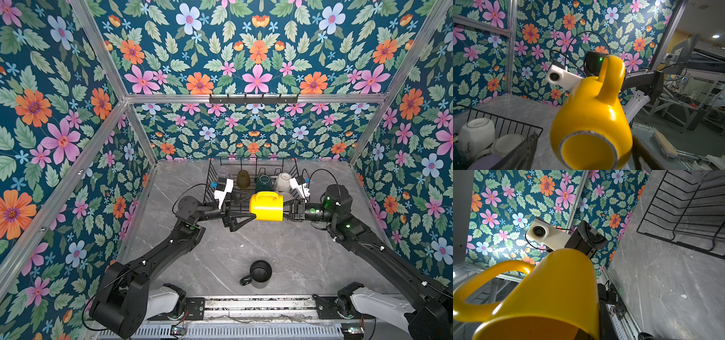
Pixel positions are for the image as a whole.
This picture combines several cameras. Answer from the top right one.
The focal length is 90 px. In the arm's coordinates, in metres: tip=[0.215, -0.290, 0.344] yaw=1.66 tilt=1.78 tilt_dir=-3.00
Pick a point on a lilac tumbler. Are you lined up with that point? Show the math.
Lilac tumbler: at (485, 161)
Going straight down, the gripper lands at: (582, 141)
Error right in the picture ≈ -0.170 m
Error up in the picture ≈ 0.079 m (as if seen from straight overhead; perspective puts the point's pixel below the landing spot)
Picture right, in the arm's axes = (cos(yaw), sin(yaw)) = (cos(1.66), sin(1.66)) = (-0.089, 0.996)
Picture up, in the arm's axes = (-sin(yaw), cos(yaw)) = (-0.996, -0.089)
Move = error right × picture right + error up × picture up = -0.170 × (-0.089, 0.996) + 0.079 × (-0.996, -0.089) = (-0.064, -0.176) m
Goal = tip + move = (0.215, -0.290) + (-0.064, -0.176) = (0.151, -0.466) m
Length of the move = √((-0.064)² + (-0.176)²) = 0.187 m
Lined up (within 0.02 m)? 0.187 ≥ 0.02, so no
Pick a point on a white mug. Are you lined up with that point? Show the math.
White mug: at (507, 143)
Going straight down, the gripper lands at: (582, 141)
Error right in the picture ≈ -0.188 m
Error up in the picture ≈ 0.167 m (as if seen from straight overhead; perspective puts the point's pixel below the landing spot)
Picture right, in the arm's axes = (cos(yaw), sin(yaw)) = (cos(1.66), sin(1.66)) = (-0.089, 0.996)
Picture up, in the arm's axes = (-sin(yaw), cos(yaw)) = (-0.996, -0.089)
Move = error right × picture right + error up × picture up = -0.188 × (-0.089, 0.996) + 0.167 × (-0.996, -0.089) = (-0.150, -0.202) m
Goal = tip + move = (0.215, -0.290) + (-0.150, -0.202) = (0.065, -0.492) m
Length of the move = √((-0.150)² + (-0.202)²) = 0.252 m
Lined up (within 0.02 m)? 0.252 ≥ 0.02, so no
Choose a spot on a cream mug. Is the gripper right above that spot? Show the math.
Cream mug: at (476, 132)
Going straight down, the gripper lands at: (582, 141)
Error right in the picture ≈ -0.265 m
Error up in the picture ≈ 0.155 m
Picture right, in the arm's axes = (cos(yaw), sin(yaw)) = (cos(1.66), sin(1.66)) = (-0.089, 0.996)
Picture up, in the arm's axes = (-sin(yaw), cos(yaw)) = (-0.996, -0.089)
Move = error right × picture right + error up × picture up = -0.265 × (-0.089, 0.996) + 0.155 × (-0.996, -0.089) = (-0.131, -0.278) m
Goal = tip + move = (0.215, -0.290) + (-0.131, -0.278) = (0.084, -0.568) m
Length of the move = √((-0.131)² + (-0.278)²) = 0.307 m
Lined up (within 0.02 m)? 0.307 ≥ 0.02, so no
